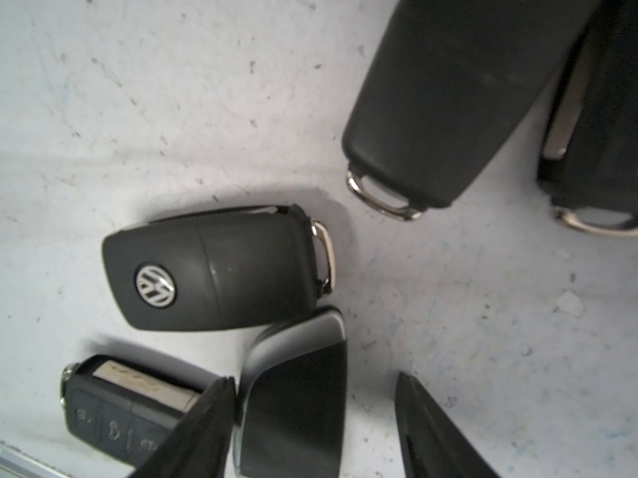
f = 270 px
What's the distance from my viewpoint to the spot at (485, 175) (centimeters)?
7.2 centimeters
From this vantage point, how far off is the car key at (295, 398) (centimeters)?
8.3 centimeters
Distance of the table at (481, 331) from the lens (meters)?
0.085 meters
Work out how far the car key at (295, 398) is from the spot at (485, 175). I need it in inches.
3.2 inches
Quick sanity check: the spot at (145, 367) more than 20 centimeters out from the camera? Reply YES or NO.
NO
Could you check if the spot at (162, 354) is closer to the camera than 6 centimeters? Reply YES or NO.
NO
